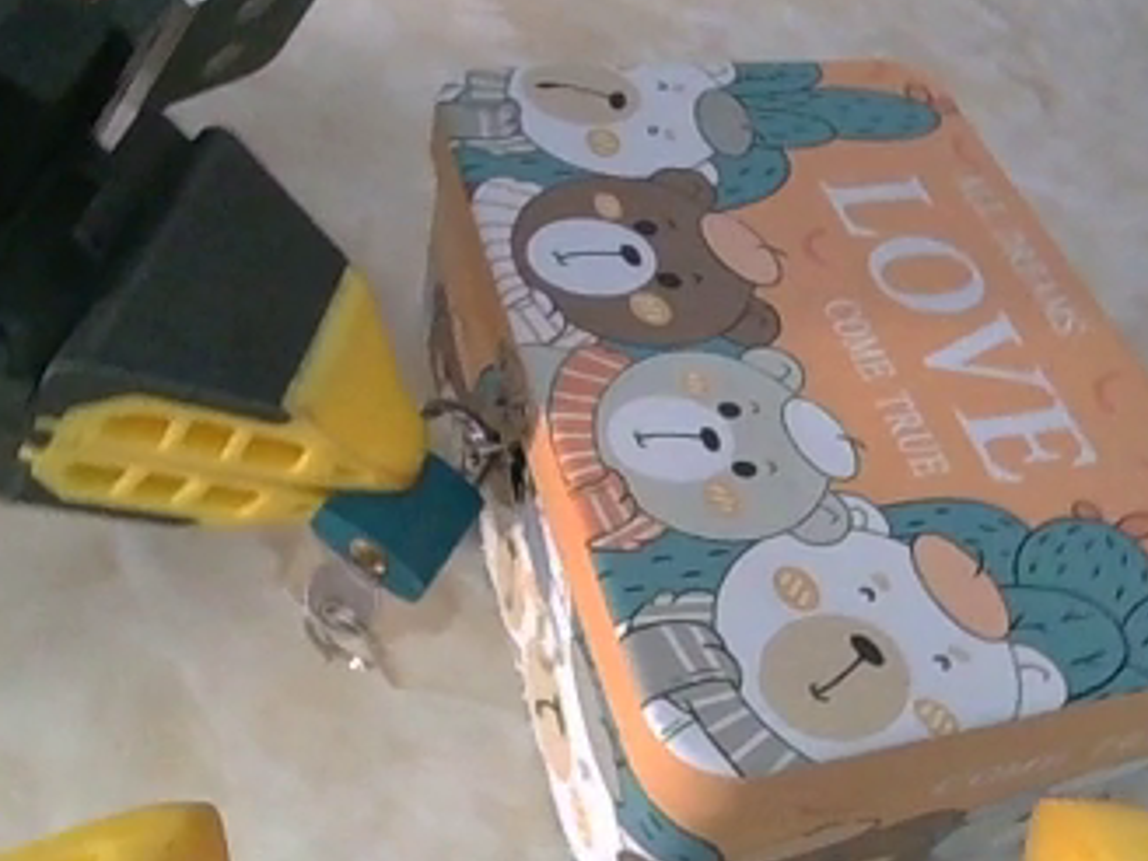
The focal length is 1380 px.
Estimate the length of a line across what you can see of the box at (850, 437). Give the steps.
Actual size ≈ 17.9 cm
Endpoints: (744, 68), (969, 848)
Apparent size = √((969 - 744)² + (848 - 68)²) = 812 px
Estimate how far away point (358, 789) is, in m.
0.267
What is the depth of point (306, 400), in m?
0.228
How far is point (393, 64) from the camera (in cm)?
42.8
